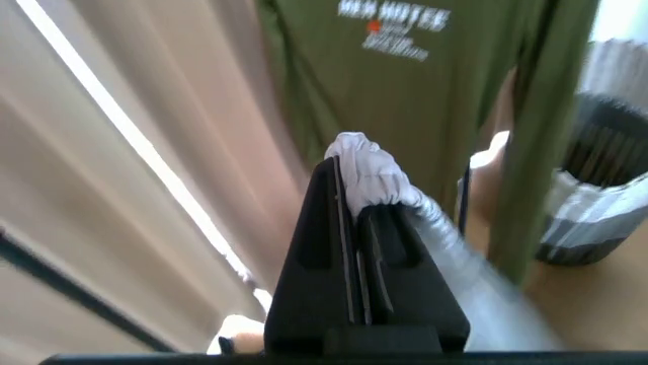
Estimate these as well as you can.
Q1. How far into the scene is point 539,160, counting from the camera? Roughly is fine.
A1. Approx. 39cm.

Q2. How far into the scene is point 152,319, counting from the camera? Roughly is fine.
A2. Approx. 77cm.

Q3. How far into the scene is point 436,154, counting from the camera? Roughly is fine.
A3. Approx. 50cm.

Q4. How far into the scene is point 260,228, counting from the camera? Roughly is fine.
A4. Approx. 82cm.

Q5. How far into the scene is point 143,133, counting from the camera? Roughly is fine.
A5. Approx. 52cm.

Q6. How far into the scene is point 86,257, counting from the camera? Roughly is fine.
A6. Approx. 61cm.

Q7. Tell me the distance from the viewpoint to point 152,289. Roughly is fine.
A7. Approx. 75cm.

